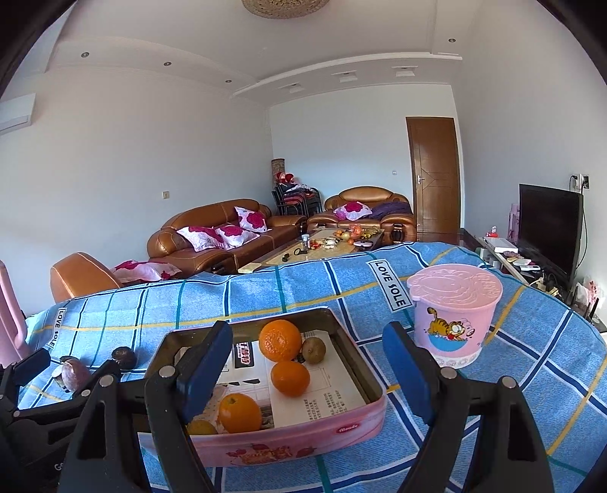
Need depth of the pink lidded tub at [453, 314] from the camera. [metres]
0.169 metres.

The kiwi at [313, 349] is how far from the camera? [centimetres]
22.9 centimetres.

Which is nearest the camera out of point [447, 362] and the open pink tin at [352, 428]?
The open pink tin at [352, 428].

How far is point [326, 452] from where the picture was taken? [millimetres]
132 millimetres.

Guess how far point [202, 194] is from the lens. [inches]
112.0 inches.

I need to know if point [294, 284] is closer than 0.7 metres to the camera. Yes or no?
Yes.

